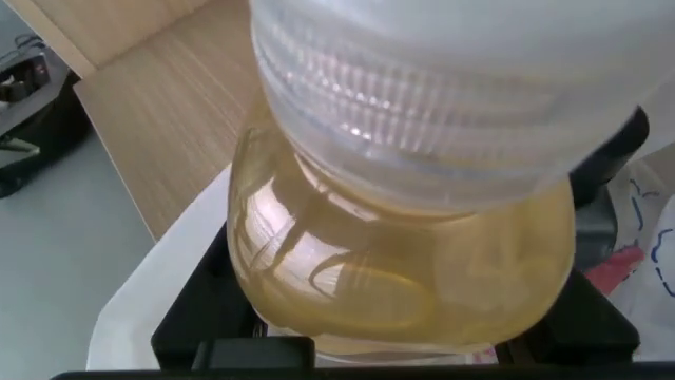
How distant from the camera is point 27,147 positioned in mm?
1088

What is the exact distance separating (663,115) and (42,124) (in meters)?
1.438

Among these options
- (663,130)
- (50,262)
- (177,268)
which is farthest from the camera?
(50,262)

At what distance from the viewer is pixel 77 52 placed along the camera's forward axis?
0.404 meters

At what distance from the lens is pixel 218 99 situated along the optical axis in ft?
1.188

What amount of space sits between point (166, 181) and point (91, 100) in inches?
7.36

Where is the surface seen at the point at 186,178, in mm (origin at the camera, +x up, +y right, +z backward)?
(11, -132, -305)

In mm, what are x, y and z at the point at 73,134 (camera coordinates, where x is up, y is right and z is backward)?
(192, -891, -1160)

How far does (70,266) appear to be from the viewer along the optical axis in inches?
40.81

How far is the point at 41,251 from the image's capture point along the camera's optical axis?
3.513ft

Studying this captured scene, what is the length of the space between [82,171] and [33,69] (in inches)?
14.15

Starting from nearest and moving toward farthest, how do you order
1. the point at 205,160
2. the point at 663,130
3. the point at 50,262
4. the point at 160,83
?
the point at 663,130, the point at 205,160, the point at 160,83, the point at 50,262

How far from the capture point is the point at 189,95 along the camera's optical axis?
0.375 m

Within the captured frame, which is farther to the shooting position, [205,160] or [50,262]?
[50,262]

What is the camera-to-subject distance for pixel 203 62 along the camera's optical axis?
407mm

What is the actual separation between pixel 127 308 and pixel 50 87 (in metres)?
1.341

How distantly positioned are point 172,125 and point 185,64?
0.105 meters

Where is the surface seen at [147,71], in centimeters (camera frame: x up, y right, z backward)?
(14.7, -23.2, -42.1)

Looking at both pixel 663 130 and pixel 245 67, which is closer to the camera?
pixel 663 130

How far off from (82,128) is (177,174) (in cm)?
114.9

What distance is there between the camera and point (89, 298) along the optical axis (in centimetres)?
98.6

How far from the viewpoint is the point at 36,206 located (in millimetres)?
1167

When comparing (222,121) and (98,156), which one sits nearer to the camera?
(222,121)
